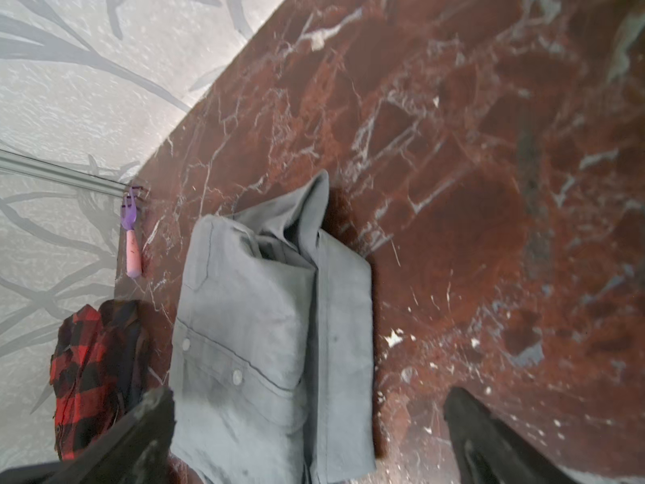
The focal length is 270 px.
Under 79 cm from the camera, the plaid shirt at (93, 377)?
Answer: Yes.
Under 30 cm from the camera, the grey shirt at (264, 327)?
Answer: Yes.
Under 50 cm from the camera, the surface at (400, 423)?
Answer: Yes.
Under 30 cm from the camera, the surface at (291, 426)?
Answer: Yes.
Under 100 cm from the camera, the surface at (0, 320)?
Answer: Yes.
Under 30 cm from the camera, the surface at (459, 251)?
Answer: Yes.
